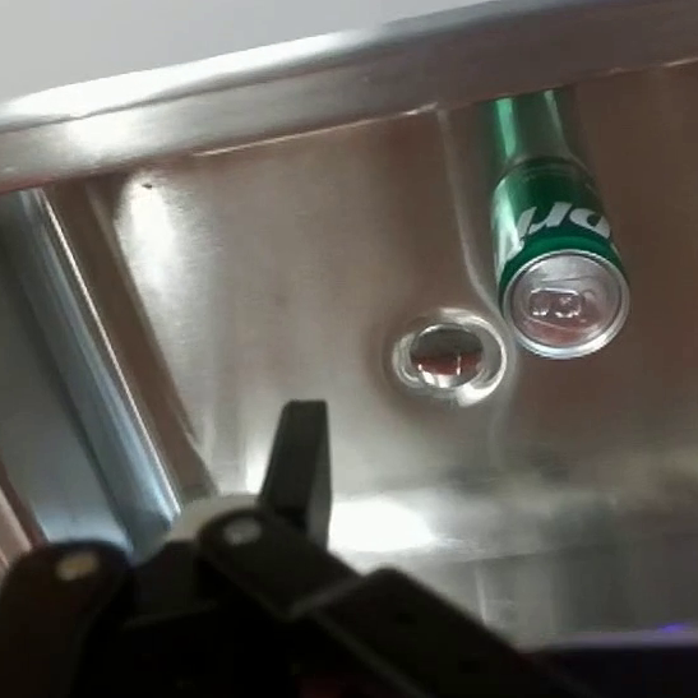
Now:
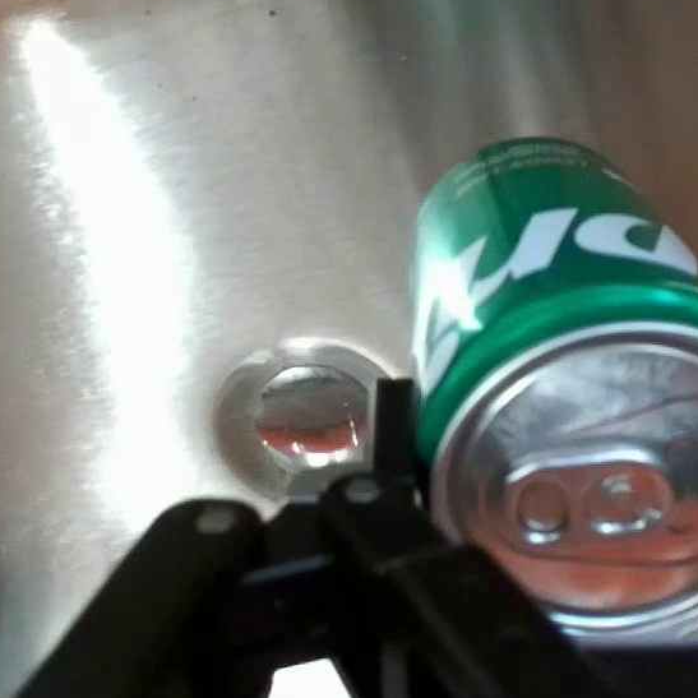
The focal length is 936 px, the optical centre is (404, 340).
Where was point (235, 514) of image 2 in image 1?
on the gripper
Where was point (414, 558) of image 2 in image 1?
on the gripper
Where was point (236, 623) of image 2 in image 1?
on the gripper
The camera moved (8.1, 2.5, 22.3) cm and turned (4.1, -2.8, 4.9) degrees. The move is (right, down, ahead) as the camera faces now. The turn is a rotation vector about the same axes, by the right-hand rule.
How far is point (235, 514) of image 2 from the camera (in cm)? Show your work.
In image 1: it moves with the camera, so can't triangulate
Estimated depth ≈ 11.8 cm
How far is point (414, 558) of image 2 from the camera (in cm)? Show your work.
In image 1: it moves with the camera, so can't triangulate
Estimated depth ≈ 10.2 cm
